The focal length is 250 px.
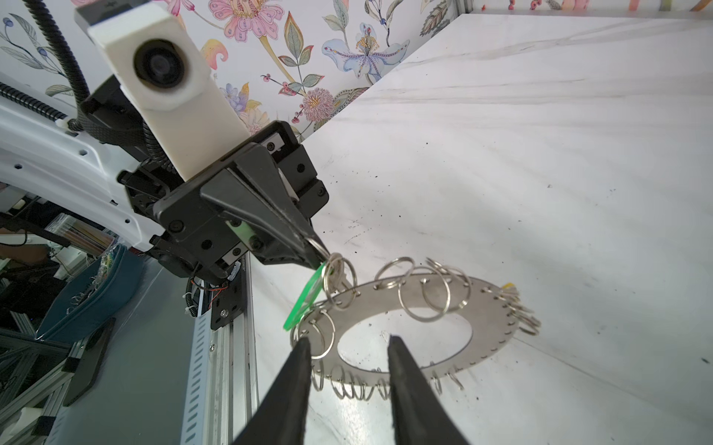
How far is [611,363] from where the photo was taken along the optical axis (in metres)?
0.19

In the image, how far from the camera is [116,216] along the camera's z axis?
0.27m

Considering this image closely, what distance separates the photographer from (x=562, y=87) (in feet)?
1.15

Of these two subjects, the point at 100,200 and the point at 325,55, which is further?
the point at 325,55

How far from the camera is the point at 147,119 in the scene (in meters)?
0.13

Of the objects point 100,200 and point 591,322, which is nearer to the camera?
point 591,322

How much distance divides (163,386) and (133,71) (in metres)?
0.48

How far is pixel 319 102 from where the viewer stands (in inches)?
27.06

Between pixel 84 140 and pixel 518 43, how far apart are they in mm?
647

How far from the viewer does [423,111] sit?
1.572 feet

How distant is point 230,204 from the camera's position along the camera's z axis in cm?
13.3

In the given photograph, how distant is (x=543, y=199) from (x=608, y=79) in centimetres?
19.4

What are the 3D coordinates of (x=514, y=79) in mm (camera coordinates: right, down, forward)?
(275, -200, 407)

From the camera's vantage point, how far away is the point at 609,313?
20.2cm

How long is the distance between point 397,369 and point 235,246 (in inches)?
5.61

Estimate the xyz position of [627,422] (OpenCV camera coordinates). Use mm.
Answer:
(189, 135, 169)

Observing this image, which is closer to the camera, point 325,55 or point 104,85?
point 104,85

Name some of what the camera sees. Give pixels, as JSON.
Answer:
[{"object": "yellow tag", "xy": [508, 285]}]
